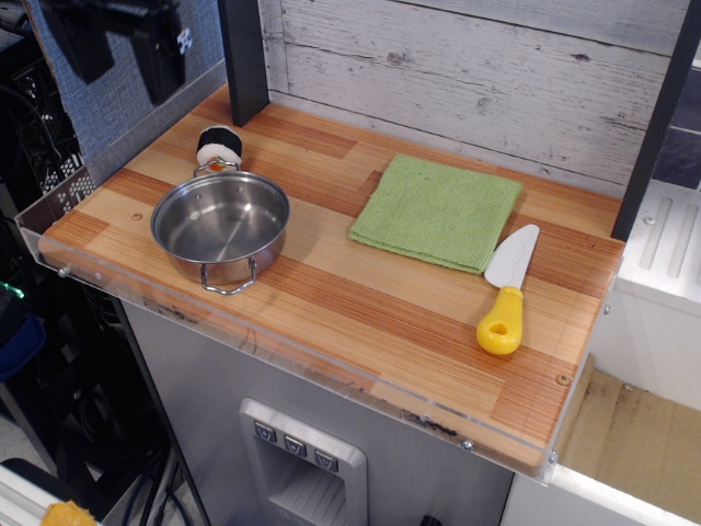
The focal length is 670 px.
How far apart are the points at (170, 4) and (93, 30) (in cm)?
8.6
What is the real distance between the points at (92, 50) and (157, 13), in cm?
7.2
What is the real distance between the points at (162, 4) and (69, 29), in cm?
7.9
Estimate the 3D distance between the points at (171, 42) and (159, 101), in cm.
4.1
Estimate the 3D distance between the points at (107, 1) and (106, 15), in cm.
2.2
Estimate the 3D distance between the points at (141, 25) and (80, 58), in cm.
6.6
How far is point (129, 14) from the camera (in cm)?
37.2
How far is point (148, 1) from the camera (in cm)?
34.5
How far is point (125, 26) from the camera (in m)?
0.368
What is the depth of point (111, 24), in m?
0.373
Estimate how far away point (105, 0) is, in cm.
35.1
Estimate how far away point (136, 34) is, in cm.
35.5
